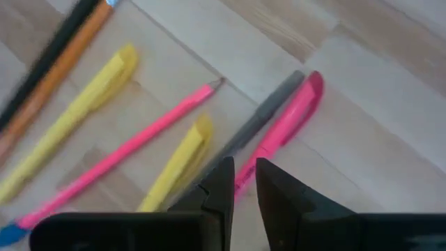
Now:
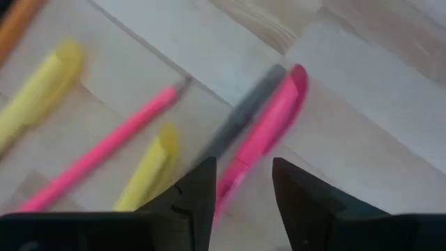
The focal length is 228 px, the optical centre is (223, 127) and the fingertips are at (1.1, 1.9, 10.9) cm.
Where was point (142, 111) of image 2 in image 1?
[184, 103]
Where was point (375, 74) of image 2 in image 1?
[383, 82]
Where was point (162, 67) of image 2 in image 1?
[201, 69]
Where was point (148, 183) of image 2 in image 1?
[186, 161]
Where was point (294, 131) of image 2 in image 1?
[310, 128]
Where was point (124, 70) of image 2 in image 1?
[171, 70]
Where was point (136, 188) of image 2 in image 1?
[173, 168]
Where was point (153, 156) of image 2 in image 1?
[191, 140]
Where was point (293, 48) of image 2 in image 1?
[311, 58]
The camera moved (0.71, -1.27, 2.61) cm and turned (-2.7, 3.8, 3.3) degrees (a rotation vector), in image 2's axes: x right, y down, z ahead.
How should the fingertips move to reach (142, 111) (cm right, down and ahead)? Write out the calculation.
Match in image 1: (184, 103)
Lens distortion: small
With the camera's turn undone = (184, 103) rotated by (2.7, -3.8, -3.3) degrees = (166, 94)
Shift in x = 166 − 142 = 24 px
Pixels from centre = 166 − 223 = -57 px
Depth = (focal length × move right − pixels from centre × move ahead) / shift = (228 × 0.71 − (-57) × 2.61) / 24 = (161.88 − (-148.77)) / 24 = 310.65 / 24 = 12.9 cm
Right of the camera = (x − centre x) × depth / focal length = (142 − 223) × 12.9 / 228 = -4.6 cm
Down from the camera = (y − centre y) × depth / focal length = (111 − 127) × 12.9 / 228 = -0.9 cm
From the fingertips = (right, down, depth) − fingertips = (-4.6, -0.9, 12.9) − (1.1, 1.9, 10.9) = (-5.7, -2.8, 2.0) cm
Between the fingers? no
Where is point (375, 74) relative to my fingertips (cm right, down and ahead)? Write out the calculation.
Match in image 1: (383, 82)
Lens distortion: small
With the camera's turn undone = (383, 82) rotated by (2.7, -3.8, -3.3) degrees = (360, 64)
Shift in x = 360 − 375 = -15 px
Pixels from centre = 360 − 223 = 137 px
Depth = (focal length × move right − pixels from centre × move ahead) / shift = (228 × 0.71 − 137 × 2.61) / (-15) = (161.88 − 357.57) / (-15) = -195.69 / (-15) = 13.0 cm
Right of the camera = (x − centre x) × depth / focal length = (375 − 223) × 13.0 / 228 = 8.7 cm
Down from the camera = (y − centre y) × depth / focal length = (74 − 127) × 13.0 / 228 = -3.0 cm
From the fingertips = (right, down, depth) − fingertips = (8.7, -3.0, 13.0) − (1.1, 1.9, 10.9) = (7.6, -4.9, 2.1) cm
Between the fingers? no
